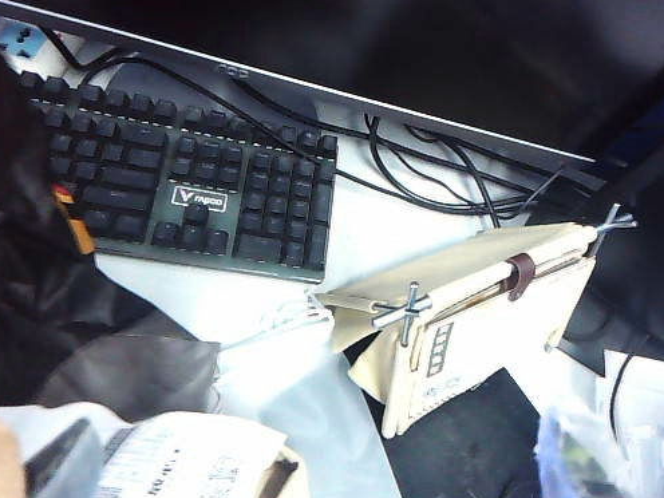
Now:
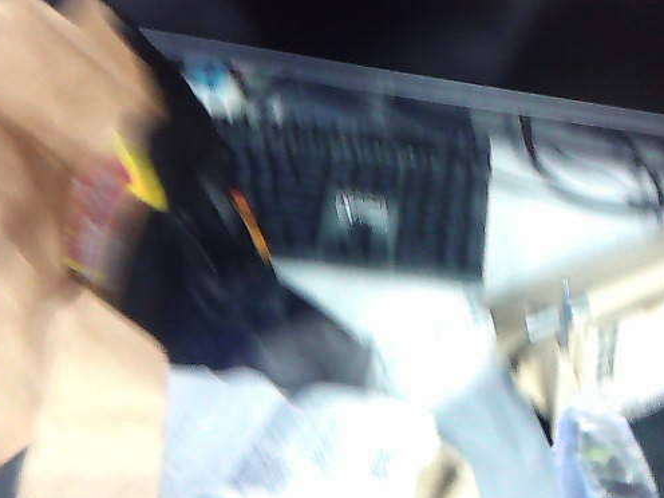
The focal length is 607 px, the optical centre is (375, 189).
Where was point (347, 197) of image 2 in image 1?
[185, 193]
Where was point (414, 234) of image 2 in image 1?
[256, 234]
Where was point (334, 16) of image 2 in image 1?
out of view
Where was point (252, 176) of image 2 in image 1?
[74, 163]
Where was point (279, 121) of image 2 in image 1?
[108, 102]
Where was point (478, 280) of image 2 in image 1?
[321, 280]
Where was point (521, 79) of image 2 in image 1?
[374, 84]
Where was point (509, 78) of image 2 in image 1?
[362, 82]
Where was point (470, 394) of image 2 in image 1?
[308, 394]
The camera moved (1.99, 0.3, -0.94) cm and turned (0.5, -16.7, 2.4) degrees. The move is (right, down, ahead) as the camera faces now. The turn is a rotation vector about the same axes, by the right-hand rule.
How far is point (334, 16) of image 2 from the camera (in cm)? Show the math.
Same point in image 1: out of view, so can't triangulate
Depth ≈ 42.9 cm
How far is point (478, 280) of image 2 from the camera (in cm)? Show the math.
Same point in image 1: (321, 280)
Lens distortion: small
With the camera's turn undone = (321, 280) rotated by (-0.5, 16.7, -2.4) degrees = (504, 286)
Shift in x = 504 - 478 = 26 px
Pixels from centre = 504 - 375 = 129 px
Depth = (focal length * move right - pixels from centre * move ahead) / shift = (607 * 1.99 - 129 * (-0.94)) / 26 = (1207.93 - (-121.26)) / 26 = 1329.19 / 26 = 51.1 cm
